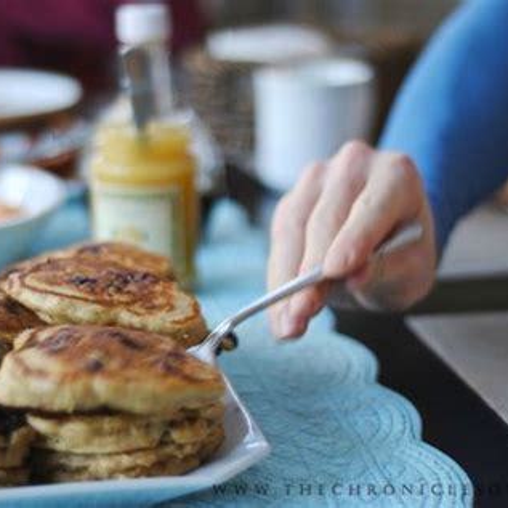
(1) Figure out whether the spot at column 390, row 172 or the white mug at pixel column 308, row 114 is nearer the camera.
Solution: spot at column 390, row 172
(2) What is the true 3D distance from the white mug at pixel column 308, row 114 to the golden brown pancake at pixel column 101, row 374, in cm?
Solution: 58.8
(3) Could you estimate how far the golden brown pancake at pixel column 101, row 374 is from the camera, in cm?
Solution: 65.6
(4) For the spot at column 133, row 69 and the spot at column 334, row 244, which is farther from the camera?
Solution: spot at column 133, row 69
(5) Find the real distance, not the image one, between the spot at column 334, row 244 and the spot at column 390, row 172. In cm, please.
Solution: 6.5
